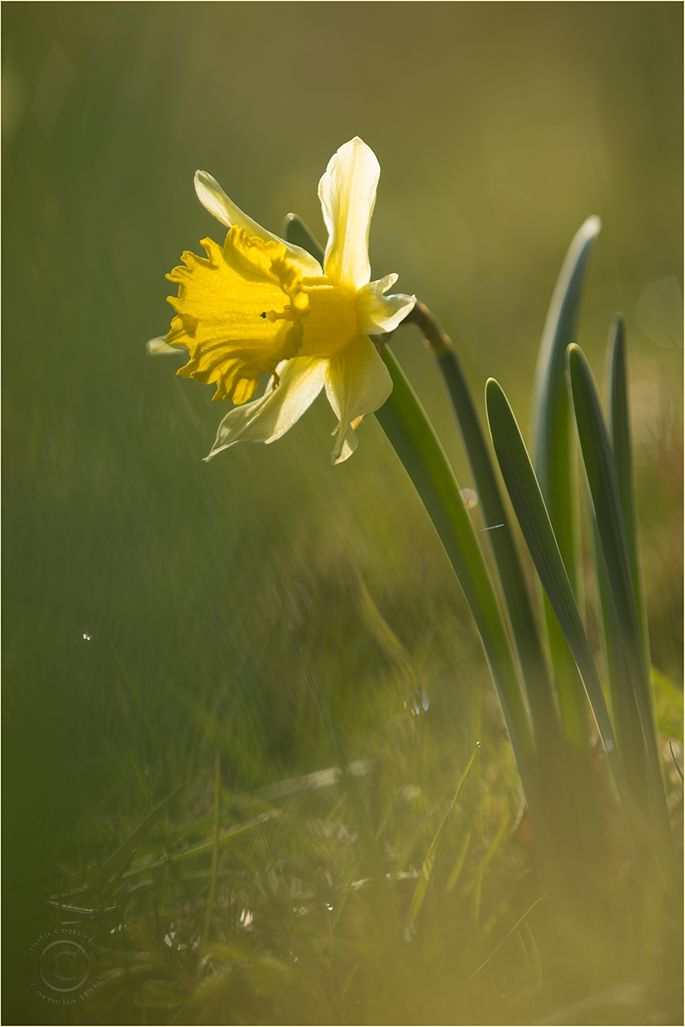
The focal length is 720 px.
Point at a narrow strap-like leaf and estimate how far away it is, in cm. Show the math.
Pixel: (617, 579)
Opposite edges: (576, 349), (671, 879)
Size in pixels = sqrt((671 - 576)^2 + (879 - 349)^2) = 538 px
Physical size ≈ 10.9 cm
Distance = focal length * physical size / size in pixels = 720 * 10.9 / 538 = 14.6 cm
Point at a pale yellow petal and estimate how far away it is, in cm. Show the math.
Pixel: (349, 212)
Opposite edges: (345, 284), (352, 139)
Size in pixels = sqrt((352 - 345)^2 + (284 - 139)^2) = 145 px
Physical size ≈ 2.9 cm
Distance = focal length * physical size / size in pixels = 720 * 2.9 / 145 = 14.4 cm
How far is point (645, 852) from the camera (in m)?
0.149
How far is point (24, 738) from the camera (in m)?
0.187
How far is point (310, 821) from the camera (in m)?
0.176
